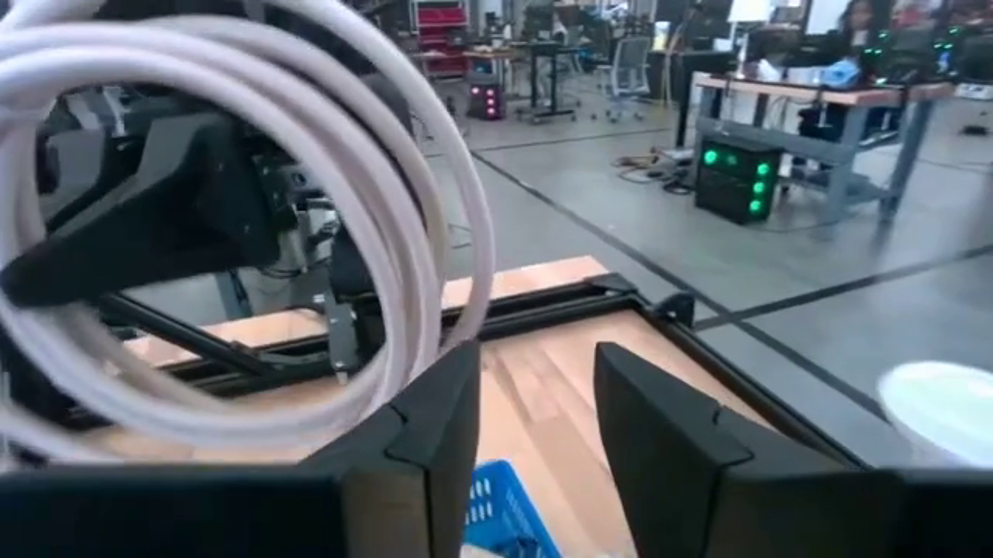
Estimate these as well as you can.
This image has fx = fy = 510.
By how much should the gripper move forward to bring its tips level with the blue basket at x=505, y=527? 21.7 centimetres.
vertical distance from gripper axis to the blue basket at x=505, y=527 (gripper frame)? Down by 28.1 centimetres.
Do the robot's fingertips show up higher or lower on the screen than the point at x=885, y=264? Lower.
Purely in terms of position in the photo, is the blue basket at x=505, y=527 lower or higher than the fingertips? Lower.
